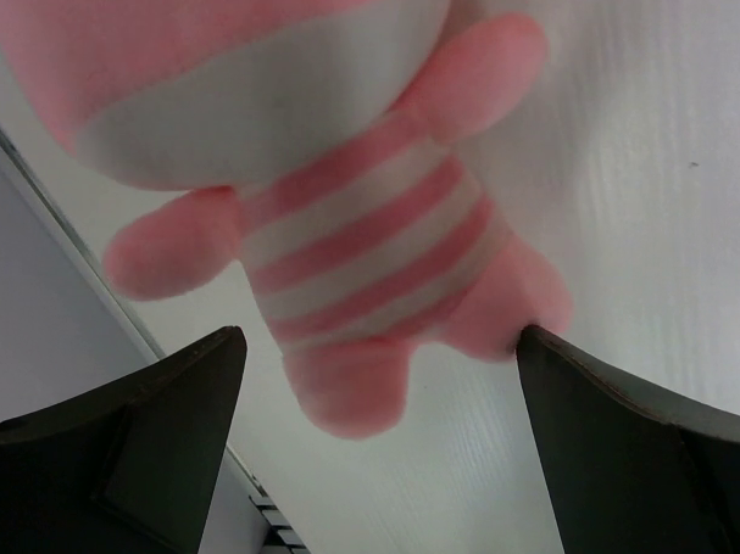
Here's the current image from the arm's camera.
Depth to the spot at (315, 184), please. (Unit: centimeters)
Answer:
12.6
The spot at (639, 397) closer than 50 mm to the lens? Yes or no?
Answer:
No
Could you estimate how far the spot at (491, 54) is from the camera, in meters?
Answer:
0.123
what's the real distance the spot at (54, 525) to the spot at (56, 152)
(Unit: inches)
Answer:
7.7
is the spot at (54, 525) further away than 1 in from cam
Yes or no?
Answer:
Yes
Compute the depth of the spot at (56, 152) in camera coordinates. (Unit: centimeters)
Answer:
21.2
